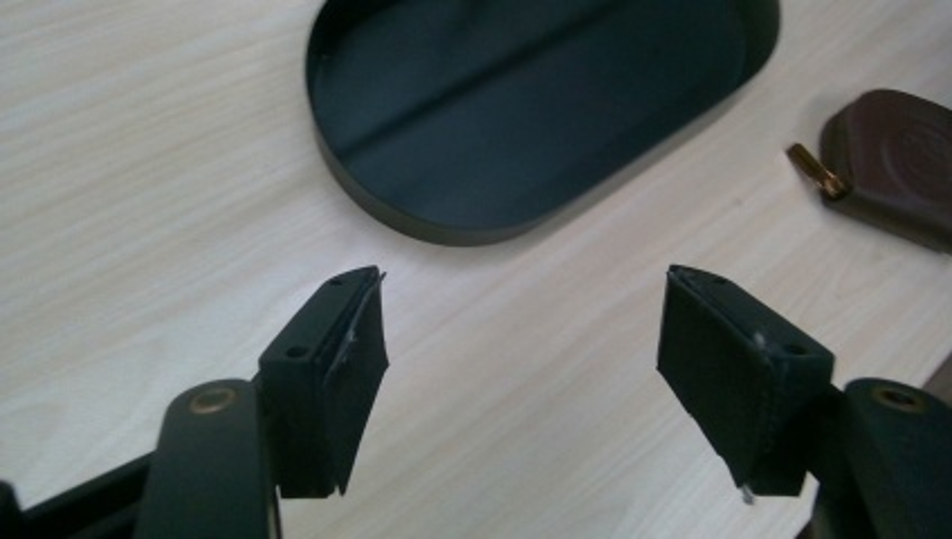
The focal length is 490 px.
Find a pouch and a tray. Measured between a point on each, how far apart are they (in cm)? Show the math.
Pouch: pixel (899, 162), depth ≈ 28.7 cm
Tray: pixel (528, 111), depth ≈ 27.0 cm
Offset across the image ≈ 22.3 cm
Depth offset = 28.7 − 27.0 = 1.7 cm
Straight-line distance = √(offset across the image² + depth offset²) = √(22.3² + 1.7²) = 22.4 cm
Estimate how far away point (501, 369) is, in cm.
23.4
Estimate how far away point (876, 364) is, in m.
0.281
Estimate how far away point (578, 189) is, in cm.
26.5
